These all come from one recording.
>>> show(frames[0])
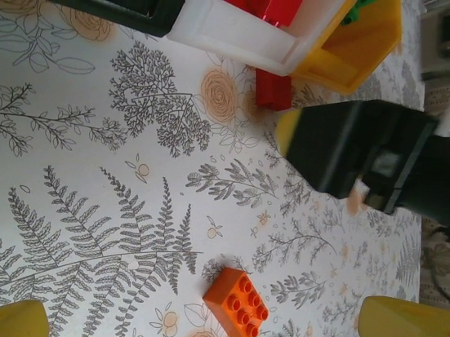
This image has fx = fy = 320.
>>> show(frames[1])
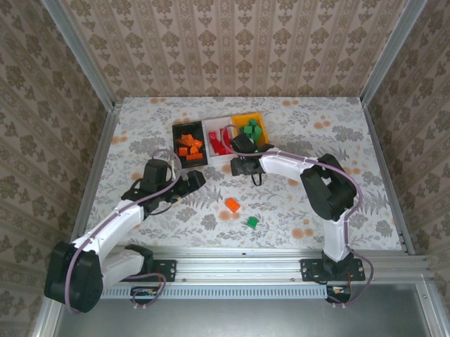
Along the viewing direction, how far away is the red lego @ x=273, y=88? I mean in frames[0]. 26.6 cm
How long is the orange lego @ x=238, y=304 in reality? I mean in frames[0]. 5.3 cm
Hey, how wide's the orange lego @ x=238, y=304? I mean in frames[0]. 3.6 cm
